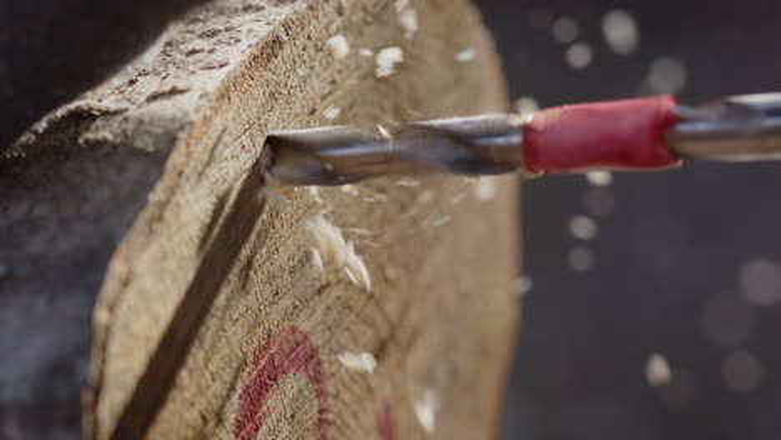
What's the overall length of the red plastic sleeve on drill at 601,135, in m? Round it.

My estimate is 0.03 meters.

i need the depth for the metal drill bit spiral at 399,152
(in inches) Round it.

It's 11 inches away.

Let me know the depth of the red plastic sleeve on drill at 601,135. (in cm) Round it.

It's about 27 centimeters away.

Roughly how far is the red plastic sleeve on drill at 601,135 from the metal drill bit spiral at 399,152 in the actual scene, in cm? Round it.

My estimate is 4 centimeters.

